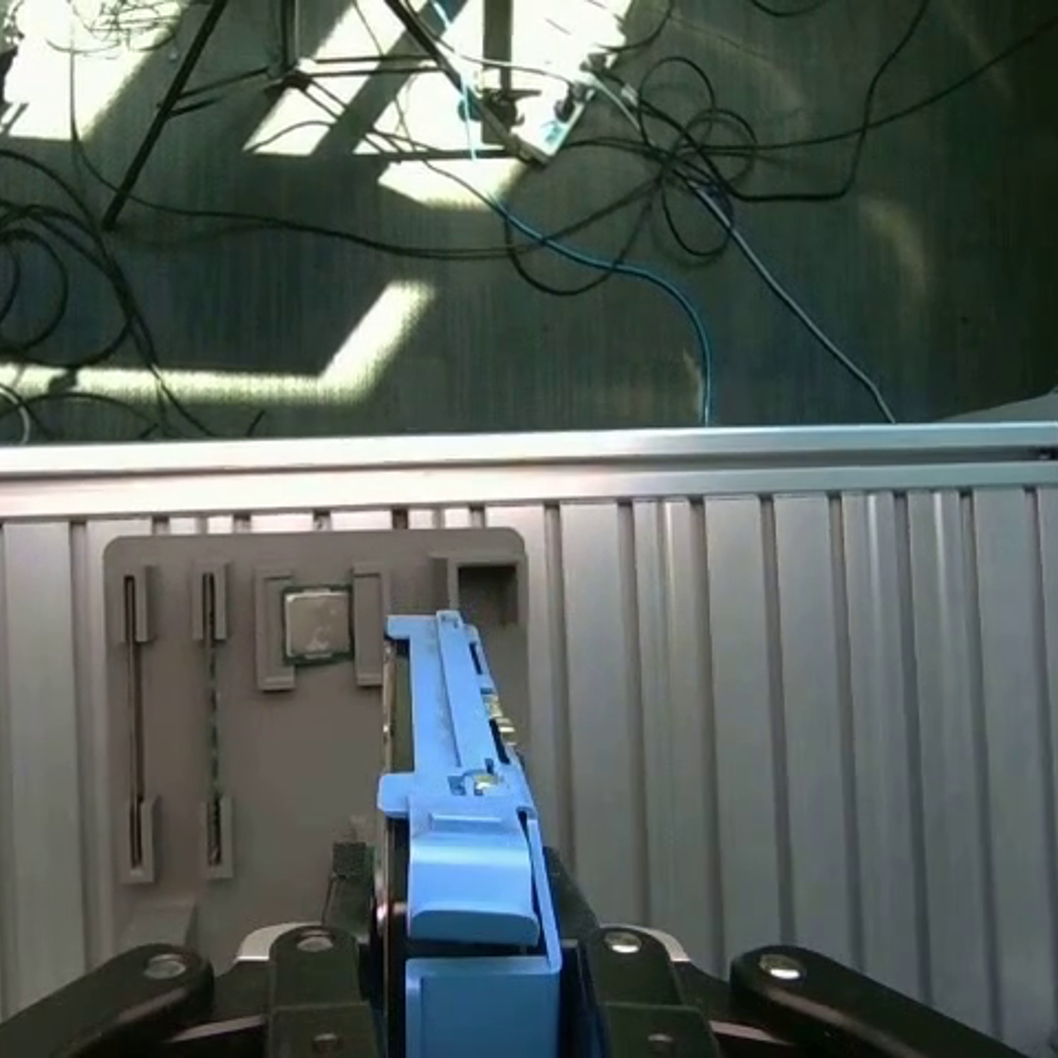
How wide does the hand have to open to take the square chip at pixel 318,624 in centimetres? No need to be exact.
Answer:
About 3 cm
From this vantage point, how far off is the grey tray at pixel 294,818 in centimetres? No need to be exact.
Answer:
About 43 cm
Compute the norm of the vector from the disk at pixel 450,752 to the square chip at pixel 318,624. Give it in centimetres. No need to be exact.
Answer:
About 27 cm
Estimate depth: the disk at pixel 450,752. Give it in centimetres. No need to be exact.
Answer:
About 16 cm
